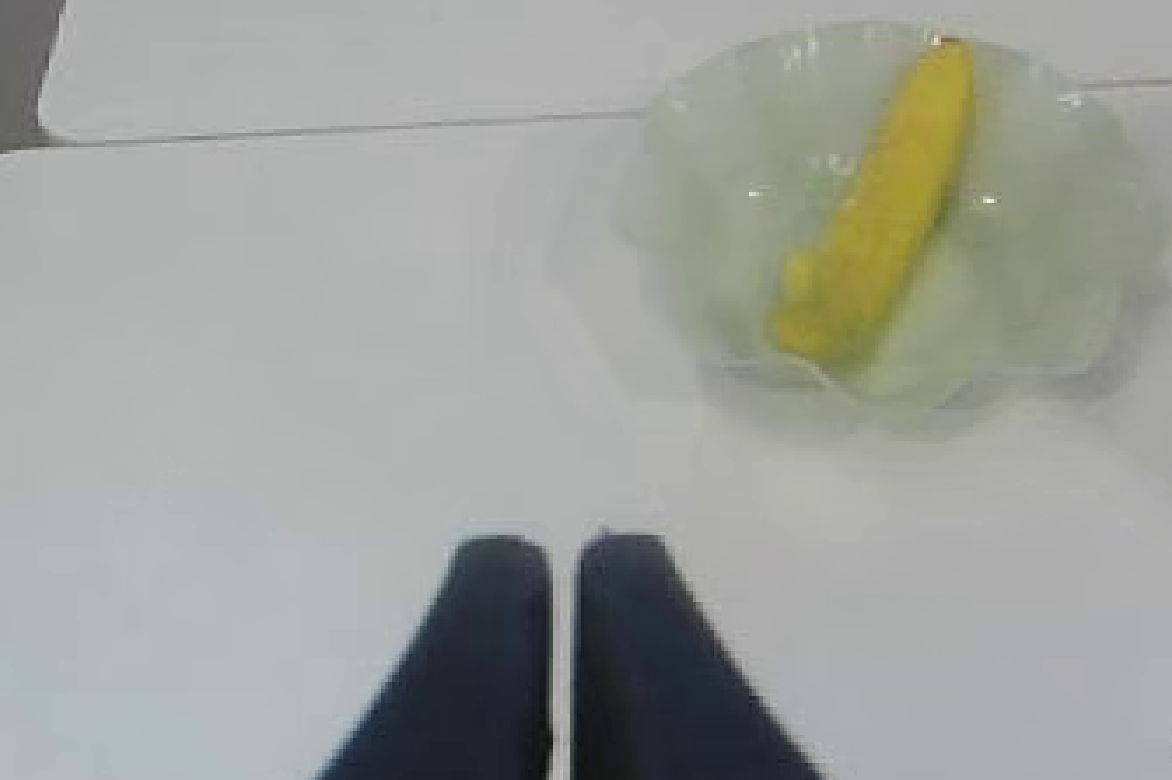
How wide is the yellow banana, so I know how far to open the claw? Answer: 1.5 inches.
